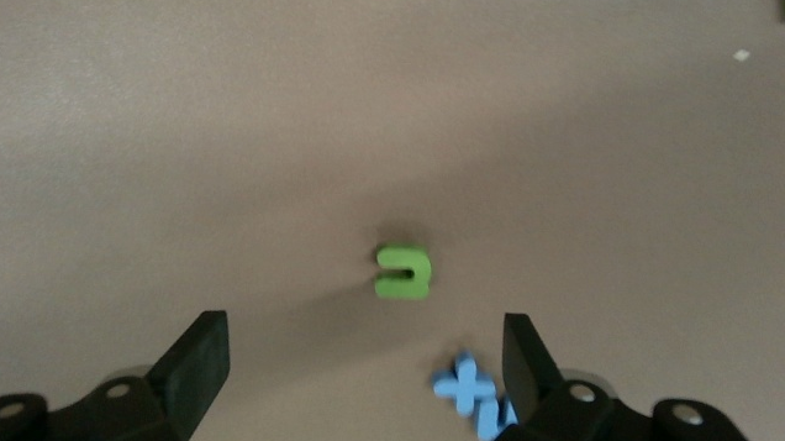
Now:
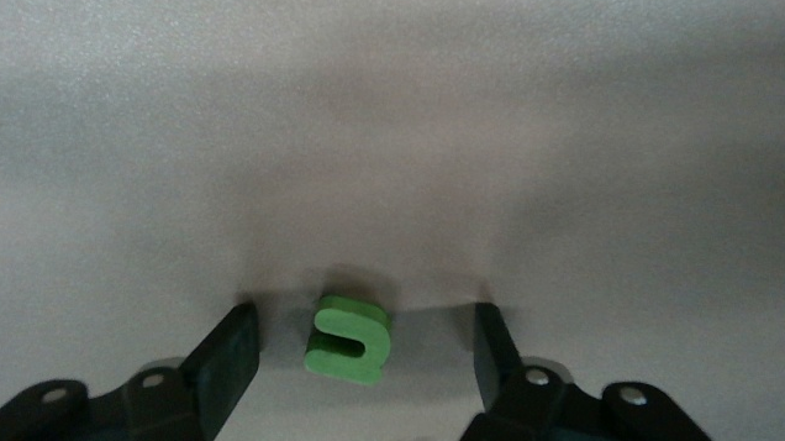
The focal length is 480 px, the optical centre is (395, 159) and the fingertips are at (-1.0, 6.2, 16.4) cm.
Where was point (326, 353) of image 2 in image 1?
[388, 281]
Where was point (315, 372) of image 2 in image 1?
[383, 295]
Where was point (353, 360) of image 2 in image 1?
[407, 282]
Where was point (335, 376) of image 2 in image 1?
[396, 296]
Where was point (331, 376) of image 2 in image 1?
[393, 296]
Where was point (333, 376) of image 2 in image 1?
[395, 296]
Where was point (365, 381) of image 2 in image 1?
[418, 296]
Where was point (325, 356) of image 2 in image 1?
[388, 283]
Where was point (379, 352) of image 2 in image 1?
[424, 273]
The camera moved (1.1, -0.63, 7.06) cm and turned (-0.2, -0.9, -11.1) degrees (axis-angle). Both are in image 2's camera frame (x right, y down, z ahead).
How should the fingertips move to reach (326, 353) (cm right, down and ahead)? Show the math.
Same point in image 1: (388, 281)
Lens distortion: small
Corrected for the turn = (388, 281) rotated by (0.2, 0.9, 11.1) degrees = (372, 276)
Disparity in y = 276 - 353 = -77 px
Pixels from centre = 276 - 159 = 117 px
Depth = (focal length * move down - pixels from centre * move ahead) / disparity = (480 * (-0.63) - 117 * 7.06) / (-77) = (-302.4 - 826.02) / (-77) = -1128.42 / (-77) = 14.7 cm
Right of the camera = (x - centre x) * depth / focal length = (326 - 395) * 14.7 / 480 = -2.1 cm
Down from the camera = (y - centre y) * depth / focal length = (353 - 159) * 14.7 / 480 = 5.9 cm
Offset = (right, down, depth) - fingertips = (-2.1, 5.9, 14.7) - (-1.0, 6.2, 16.4) = (-1.1, -0.3, -1.7) cm
If I closed now, would that point be between the fingertips? yes
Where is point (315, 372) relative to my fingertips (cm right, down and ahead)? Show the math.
Same point in image 1: (383, 295)
Lens distortion: small
Corrected for the turn = (383, 295) rotated by (0.2, 0.9, 11.1) degrees = (365, 289)
Disparity in y = 289 - 372 = -83 px
Pixels from centre = 289 - 159 = 130 px
Depth = (focal length * move down - pixels from centre * move ahead) / disparity = (480 * (-0.63) - 130 * 7.06) / (-83) = (-302.4 - 917.8) / (-83) = -1220.2 / (-83) = 14.7 cm
Right of the camera = (x - centre x) * depth / focal length = (315 - 395) * 14.7 / 480 = -2.5 cm
Down from the camera = (y - centre y) * depth / focal length = (372 - 159) * 14.7 / 480 = 6.5 cm
Offset = (right, down, depth) - fingertips = (-2.5, 6.5, 14.7) - (-1.0, 6.2, 16.4) = (-1.5, 0.3, -1.7) cm
If I closed now, would that point be between the fingertips? yes
